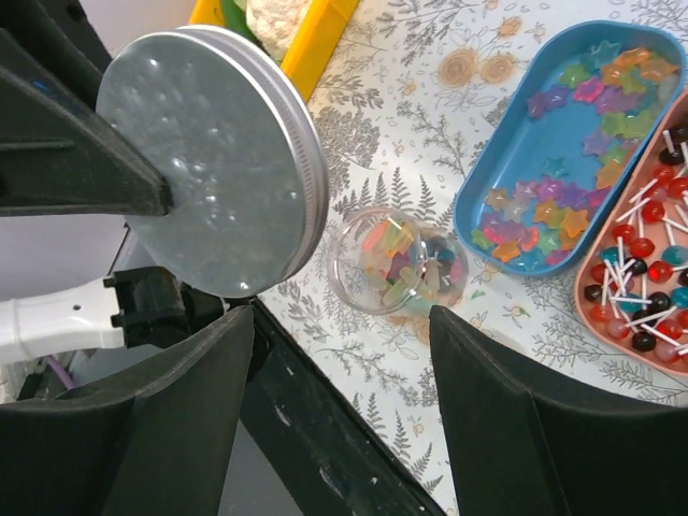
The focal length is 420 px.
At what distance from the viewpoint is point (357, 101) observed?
1.568ft

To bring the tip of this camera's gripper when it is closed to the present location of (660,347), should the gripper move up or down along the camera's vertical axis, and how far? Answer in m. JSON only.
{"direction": "down", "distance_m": 0.037}

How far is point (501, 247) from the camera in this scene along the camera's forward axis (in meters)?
0.352

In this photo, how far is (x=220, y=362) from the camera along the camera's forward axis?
112mm

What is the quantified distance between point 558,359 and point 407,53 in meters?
0.336

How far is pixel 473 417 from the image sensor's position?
0.325ft

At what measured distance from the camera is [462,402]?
0.108 meters

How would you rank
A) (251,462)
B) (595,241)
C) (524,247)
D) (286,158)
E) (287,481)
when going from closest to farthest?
(286,158) → (595,241) → (524,247) → (287,481) → (251,462)

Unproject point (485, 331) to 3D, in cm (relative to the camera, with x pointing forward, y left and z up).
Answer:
(36.4, -12.2, -5.9)

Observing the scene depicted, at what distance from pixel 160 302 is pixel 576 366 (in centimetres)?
40.1

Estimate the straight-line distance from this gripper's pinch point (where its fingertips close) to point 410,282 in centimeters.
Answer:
21.1

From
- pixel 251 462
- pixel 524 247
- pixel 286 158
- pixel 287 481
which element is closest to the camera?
pixel 286 158

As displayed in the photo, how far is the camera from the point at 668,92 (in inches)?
11.21

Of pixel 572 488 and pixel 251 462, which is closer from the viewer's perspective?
pixel 572 488

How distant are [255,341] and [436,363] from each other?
41.3cm

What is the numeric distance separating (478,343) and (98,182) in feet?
0.426

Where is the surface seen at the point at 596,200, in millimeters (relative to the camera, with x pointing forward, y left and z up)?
(314, -189, 47)

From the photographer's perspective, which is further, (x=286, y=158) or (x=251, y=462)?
(x=251, y=462)

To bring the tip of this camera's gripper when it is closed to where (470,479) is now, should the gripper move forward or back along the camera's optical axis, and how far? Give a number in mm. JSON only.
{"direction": "back", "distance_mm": 48}

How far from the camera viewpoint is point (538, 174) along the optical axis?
1.142ft

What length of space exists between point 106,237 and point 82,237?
0.127 feet

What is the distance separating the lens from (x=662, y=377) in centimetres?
28.9

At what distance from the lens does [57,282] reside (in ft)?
2.364

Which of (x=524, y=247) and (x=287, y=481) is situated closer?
(x=524, y=247)

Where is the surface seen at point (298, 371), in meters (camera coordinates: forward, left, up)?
(0.485, 0.053, -0.125)

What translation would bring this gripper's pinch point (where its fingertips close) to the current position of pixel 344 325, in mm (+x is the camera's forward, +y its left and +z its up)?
(302, -2, -47)

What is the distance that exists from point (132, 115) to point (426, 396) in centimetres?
33.9
